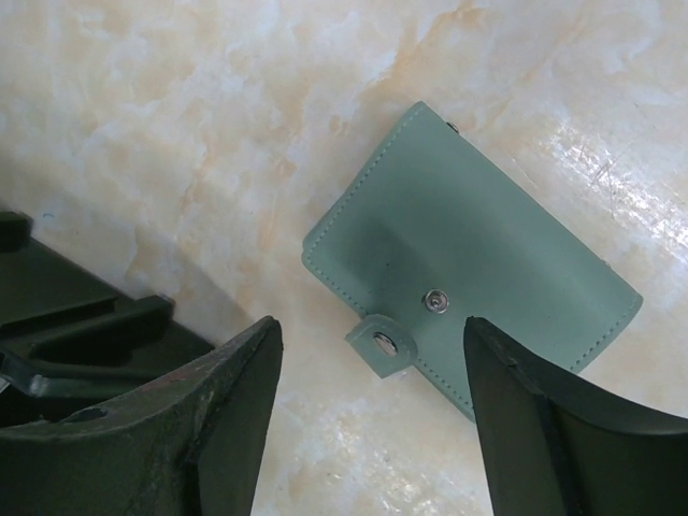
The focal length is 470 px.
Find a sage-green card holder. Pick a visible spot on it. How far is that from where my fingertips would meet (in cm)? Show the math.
Where the fingertips would meet: pixel (374, 325), depth ≈ 14.9 cm
Sage-green card holder: pixel (435, 247), depth ≈ 16.5 cm
Ahead = object depth - fingertip depth = 16.5 - 14.9 = 1.6 cm
Right of the fingertips ≈ 2.1 cm
Down from the fingertips ≈ -2.5 cm
Total distance = sqrt(ahead^2 + right^2 + down^2) = sqrt(1.6^2 + 2.1^2 + (-2.5)^2) = 3.6 cm
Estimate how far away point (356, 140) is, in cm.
18.6
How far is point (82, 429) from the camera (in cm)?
6.3
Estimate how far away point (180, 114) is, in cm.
20.4
